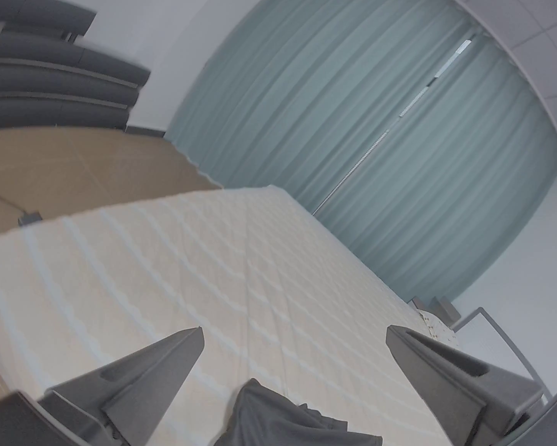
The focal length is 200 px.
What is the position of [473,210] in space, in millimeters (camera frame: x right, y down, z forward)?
(1667, -137, 1248)

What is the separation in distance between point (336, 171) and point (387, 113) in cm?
61.1

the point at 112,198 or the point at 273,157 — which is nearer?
the point at 112,198

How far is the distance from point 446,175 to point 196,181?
2.072 meters

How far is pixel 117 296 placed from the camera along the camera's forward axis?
0.229m

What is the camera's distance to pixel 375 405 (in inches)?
13.26

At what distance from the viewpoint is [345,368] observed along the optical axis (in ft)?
1.298

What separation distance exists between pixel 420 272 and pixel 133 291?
6.550 feet

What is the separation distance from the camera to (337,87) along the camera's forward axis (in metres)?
1.332

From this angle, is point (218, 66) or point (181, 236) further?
point (218, 66)

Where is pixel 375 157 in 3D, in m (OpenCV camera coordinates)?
(0.739, -0.514, 1.396)

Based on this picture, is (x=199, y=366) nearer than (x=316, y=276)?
Yes

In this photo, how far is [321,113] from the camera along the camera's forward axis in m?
1.414

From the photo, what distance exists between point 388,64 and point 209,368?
196.5 centimetres

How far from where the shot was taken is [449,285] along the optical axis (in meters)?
1.463

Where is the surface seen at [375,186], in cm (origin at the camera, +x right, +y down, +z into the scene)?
(76.0, -29.6, 144.8)

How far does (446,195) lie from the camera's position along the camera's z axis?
1.300 metres

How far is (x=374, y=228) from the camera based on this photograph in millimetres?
1529

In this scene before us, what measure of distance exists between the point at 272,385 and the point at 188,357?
0.931 feet

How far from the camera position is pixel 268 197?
1063mm

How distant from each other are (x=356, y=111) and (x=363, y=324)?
56.92 inches

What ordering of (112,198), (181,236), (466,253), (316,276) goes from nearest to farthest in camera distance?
(181,236) → (316,276) → (112,198) → (466,253)

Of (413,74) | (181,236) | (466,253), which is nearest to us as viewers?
(181,236)
